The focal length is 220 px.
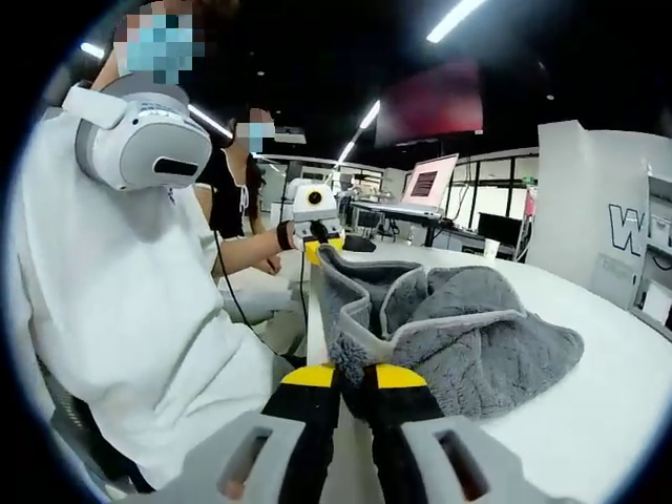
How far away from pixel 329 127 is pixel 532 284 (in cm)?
489.6

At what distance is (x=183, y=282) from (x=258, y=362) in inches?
5.42

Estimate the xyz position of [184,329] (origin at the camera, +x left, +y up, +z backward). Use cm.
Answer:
(15.9, -6.5, -16.4)

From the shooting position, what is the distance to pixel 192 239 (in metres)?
0.268

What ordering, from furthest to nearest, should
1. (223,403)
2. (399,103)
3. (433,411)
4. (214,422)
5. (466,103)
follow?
(399,103)
(466,103)
(223,403)
(214,422)
(433,411)

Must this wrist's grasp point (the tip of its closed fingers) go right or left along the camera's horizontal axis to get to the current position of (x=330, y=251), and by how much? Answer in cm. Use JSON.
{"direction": "left", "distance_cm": 3.4}

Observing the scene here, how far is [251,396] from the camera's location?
196 millimetres

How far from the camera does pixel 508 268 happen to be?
2.178 ft

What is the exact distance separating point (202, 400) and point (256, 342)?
141 mm

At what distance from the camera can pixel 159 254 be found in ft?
0.576

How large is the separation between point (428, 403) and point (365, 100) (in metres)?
3.866

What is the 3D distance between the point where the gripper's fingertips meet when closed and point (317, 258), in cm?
17.2

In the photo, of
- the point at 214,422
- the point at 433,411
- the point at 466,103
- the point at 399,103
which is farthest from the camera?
the point at 399,103

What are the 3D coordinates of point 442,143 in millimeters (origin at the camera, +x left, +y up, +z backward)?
(-395, 500, -771)

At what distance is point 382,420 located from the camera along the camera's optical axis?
0.061 m

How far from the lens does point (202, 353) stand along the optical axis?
0.185m

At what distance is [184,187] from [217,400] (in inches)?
9.54

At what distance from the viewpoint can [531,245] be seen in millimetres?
2053

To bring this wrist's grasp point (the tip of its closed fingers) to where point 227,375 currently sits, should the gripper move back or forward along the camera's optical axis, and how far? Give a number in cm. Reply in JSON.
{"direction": "forward", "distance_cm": 6.8}

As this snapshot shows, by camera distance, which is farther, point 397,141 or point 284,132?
point 284,132

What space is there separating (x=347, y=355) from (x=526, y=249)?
2965 millimetres

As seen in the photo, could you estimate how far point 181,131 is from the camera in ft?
0.404

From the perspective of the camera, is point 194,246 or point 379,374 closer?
point 379,374

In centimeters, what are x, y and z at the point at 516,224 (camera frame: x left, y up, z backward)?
(-259.4, 59.6, -267.4)

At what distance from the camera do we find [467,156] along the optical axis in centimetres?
418.4

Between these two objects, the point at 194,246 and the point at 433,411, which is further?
the point at 194,246

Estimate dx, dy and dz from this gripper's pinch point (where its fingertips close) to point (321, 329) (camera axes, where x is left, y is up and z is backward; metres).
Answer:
(0.036, -0.007, -0.073)
